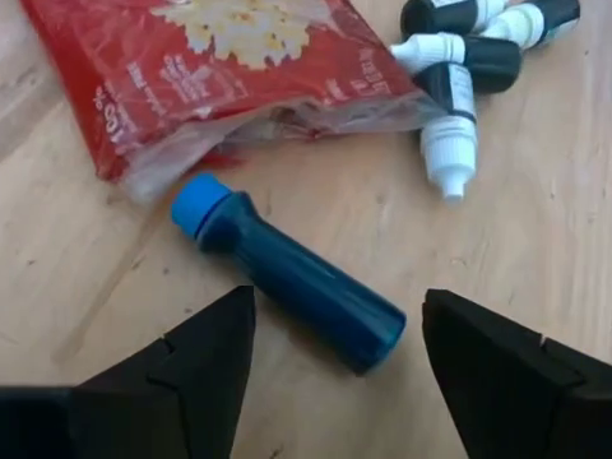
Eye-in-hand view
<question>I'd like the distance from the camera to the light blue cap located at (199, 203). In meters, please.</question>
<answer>Around 0.102 m.</answer>
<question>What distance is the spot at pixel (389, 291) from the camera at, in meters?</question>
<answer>Around 0.120 m.</answer>
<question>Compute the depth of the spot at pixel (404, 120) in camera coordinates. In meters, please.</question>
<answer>Around 0.137 m.</answer>
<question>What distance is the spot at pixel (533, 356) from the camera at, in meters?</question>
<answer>Around 0.068 m.</answer>
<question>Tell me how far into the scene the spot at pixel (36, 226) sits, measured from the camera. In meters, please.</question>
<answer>Around 0.107 m.</answer>
